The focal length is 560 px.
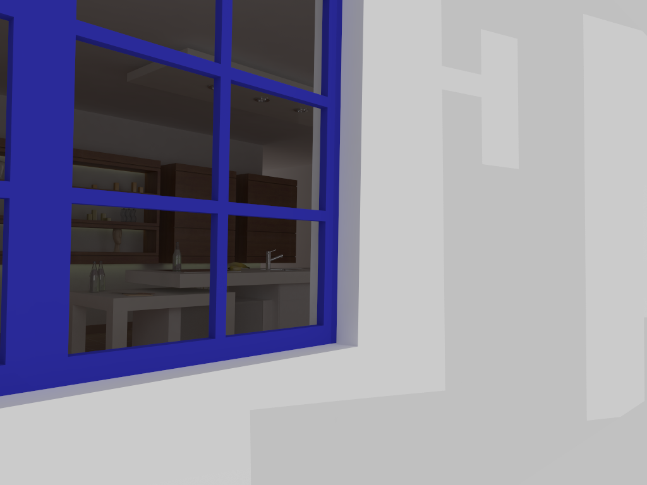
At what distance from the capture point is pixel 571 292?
9.32ft

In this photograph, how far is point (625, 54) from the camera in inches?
137

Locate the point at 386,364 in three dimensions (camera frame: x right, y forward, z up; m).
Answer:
(0.19, 1.73, -0.37)

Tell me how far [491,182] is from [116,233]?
5.03 meters

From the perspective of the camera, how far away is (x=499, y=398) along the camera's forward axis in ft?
7.46

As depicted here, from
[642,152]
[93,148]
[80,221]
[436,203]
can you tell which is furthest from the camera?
[93,148]

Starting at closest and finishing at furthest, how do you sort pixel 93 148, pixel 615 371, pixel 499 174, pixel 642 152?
pixel 499 174 → pixel 615 371 → pixel 642 152 → pixel 93 148

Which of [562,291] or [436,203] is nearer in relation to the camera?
[436,203]

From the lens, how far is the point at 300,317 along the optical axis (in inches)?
195

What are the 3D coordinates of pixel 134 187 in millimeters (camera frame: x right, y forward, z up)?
(-2149, 6385, 623)

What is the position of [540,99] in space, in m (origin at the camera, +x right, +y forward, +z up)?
(0.99, 2.56, 0.65)

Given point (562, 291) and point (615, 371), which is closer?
point (562, 291)

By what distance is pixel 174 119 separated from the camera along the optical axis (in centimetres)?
660

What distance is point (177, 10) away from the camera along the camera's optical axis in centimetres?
356

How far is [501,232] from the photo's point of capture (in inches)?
89.8

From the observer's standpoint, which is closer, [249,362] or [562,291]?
[249,362]

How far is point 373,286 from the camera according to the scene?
168 centimetres

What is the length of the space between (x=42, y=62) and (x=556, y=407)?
2.60m

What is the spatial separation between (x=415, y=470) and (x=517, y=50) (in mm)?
1739

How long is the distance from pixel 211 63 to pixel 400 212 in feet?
2.45

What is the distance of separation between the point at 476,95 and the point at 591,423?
2005 millimetres

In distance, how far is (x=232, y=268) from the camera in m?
4.94

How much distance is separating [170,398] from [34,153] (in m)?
0.56
